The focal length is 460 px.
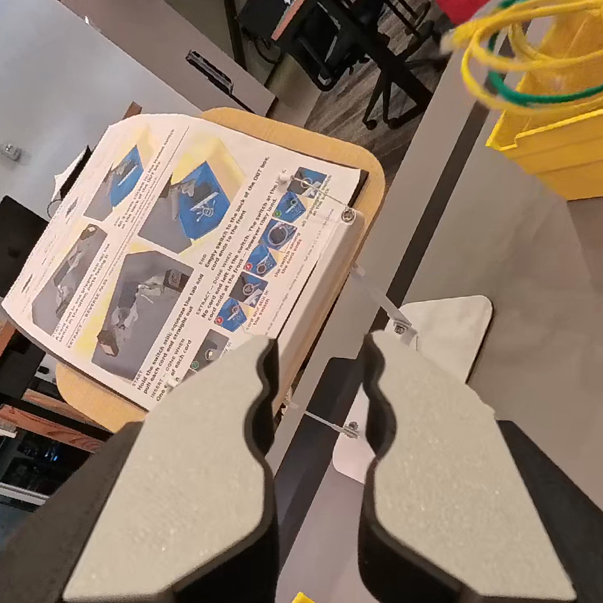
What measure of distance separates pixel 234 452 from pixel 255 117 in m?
0.47

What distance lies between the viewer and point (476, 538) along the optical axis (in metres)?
0.06

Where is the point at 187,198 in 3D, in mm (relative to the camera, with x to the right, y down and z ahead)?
(-112, -97, 488)

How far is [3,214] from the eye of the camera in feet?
5.47

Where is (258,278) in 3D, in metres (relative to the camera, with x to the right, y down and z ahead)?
(-0.039, -0.017, 0.435)

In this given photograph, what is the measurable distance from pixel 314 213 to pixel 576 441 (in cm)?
28.7

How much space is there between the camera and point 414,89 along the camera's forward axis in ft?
8.89

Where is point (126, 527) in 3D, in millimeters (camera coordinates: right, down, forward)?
(-27, 35, 67)

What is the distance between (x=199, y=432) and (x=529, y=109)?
1.368 feet

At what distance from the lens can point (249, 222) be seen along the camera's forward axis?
18.14 inches

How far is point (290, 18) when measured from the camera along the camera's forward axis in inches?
100.97

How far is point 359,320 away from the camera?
676 mm

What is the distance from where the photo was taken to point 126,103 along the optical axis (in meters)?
4.72

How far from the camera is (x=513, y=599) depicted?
0.179 ft

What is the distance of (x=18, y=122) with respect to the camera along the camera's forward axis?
4310mm
